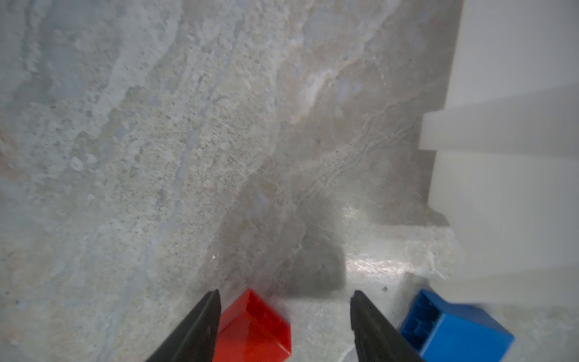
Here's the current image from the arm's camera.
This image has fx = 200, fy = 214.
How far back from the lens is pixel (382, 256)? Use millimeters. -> 101 mm
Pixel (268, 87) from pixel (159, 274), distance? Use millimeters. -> 101 mm
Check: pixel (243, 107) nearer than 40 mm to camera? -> no
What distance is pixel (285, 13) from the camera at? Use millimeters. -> 82 mm
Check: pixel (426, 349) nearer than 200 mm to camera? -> yes
